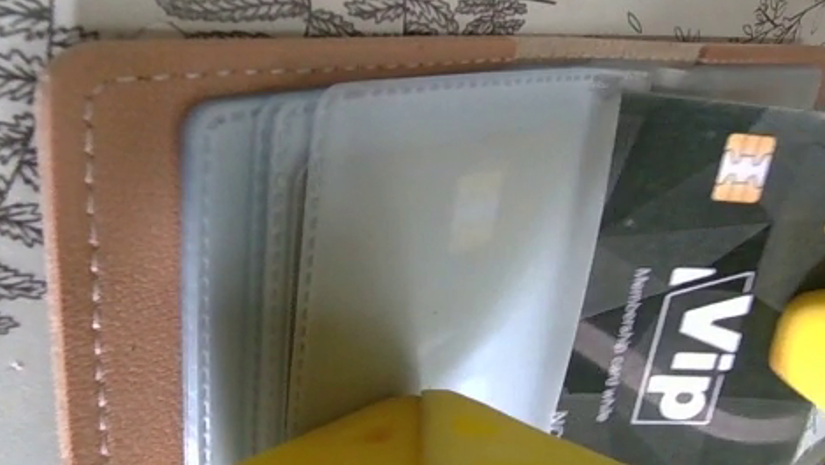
The arm's lateral step to align the jaws with the dark credit card seen at (720, 265) is 2 inches right.
